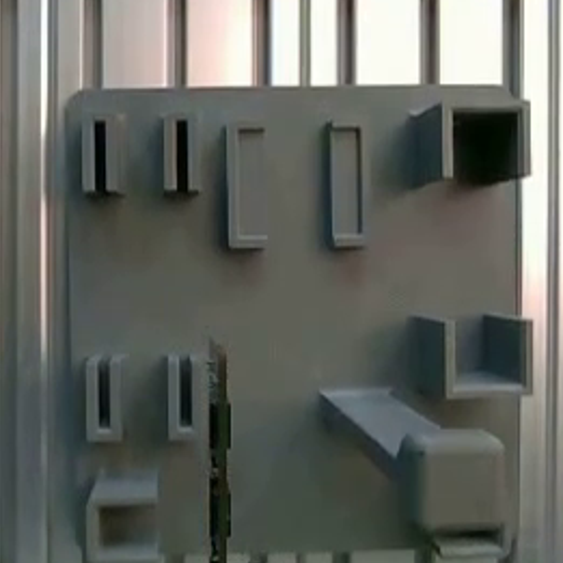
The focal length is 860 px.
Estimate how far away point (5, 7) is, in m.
0.40
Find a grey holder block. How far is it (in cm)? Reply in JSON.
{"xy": [469, 359], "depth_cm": 39.3}
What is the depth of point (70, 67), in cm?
39.9
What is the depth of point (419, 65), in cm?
40.1
